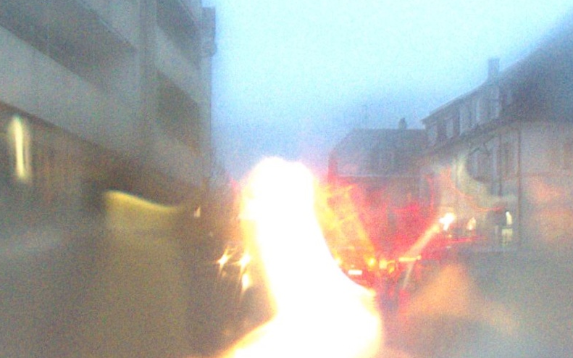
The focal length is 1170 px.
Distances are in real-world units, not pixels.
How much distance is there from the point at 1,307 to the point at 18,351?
1004 cm

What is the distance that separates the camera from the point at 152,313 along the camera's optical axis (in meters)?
27.5

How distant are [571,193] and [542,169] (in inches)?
73.1

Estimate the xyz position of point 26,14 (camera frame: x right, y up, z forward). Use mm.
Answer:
(-6178, 3721, 28638)

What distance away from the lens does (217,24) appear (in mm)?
52374

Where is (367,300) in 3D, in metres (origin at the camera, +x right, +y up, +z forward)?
(3.19, -4.57, 45.92)

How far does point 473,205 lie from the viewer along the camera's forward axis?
63.4 m

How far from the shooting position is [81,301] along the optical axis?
1072 inches

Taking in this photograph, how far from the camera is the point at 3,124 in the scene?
22.1 m

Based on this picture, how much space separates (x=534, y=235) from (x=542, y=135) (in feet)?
15.6

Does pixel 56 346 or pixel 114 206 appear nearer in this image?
pixel 56 346

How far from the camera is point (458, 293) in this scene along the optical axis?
23879 millimetres

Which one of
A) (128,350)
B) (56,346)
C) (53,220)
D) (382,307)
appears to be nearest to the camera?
(56,346)

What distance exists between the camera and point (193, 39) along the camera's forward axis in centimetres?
4618

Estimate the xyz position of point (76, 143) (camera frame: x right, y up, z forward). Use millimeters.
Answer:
(-4779, 772, 27157)

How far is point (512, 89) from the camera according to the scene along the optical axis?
59555 mm

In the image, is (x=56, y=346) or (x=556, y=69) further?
(x=556, y=69)

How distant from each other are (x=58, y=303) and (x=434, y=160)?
46901mm

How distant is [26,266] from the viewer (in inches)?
1138

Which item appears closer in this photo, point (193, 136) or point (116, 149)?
point (116, 149)

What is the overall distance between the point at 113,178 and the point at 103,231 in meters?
4.11

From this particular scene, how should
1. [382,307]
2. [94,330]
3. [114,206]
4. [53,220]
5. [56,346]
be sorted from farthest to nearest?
[382,307], [114,206], [53,220], [94,330], [56,346]

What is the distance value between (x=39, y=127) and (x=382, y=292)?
77.8ft
